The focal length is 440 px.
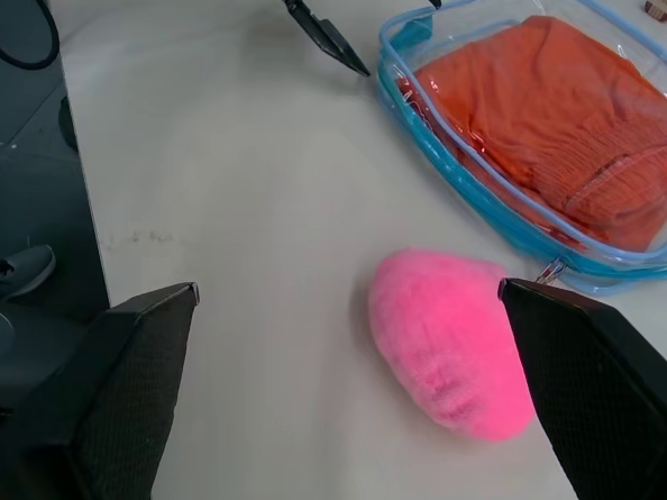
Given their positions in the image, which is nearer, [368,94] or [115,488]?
[115,488]

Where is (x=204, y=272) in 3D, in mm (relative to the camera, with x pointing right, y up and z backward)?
(-74, -13, -255)

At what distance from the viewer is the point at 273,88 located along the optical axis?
335mm

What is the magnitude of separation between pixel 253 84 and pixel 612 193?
25.8 centimetres

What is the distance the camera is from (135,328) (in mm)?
70

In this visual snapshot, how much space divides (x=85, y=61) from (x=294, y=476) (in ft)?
1.11

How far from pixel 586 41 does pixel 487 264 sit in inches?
9.08

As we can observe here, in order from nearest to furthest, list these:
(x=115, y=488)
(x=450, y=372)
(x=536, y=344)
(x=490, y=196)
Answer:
1. (x=115, y=488)
2. (x=536, y=344)
3. (x=450, y=372)
4. (x=490, y=196)

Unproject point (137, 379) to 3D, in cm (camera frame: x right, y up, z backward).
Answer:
(-3.1, -2.0, -6.9)

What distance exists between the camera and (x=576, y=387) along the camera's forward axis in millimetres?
73

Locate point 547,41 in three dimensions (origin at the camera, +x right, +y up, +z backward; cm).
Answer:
(16.2, 15.8, -33.6)

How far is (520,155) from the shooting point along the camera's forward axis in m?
0.29

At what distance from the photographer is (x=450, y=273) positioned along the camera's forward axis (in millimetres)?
215

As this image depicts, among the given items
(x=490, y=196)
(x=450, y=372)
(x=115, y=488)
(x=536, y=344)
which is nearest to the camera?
(x=115, y=488)

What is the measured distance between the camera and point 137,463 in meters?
0.07

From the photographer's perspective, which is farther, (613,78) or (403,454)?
(613,78)

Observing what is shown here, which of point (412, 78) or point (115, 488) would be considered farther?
point (412, 78)

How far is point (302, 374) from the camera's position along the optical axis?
227mm

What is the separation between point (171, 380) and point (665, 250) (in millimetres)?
295

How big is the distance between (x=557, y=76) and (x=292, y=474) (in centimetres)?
31.5

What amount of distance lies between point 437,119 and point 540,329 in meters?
0.24

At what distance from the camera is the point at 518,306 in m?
0.10

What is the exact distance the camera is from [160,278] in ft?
0.82
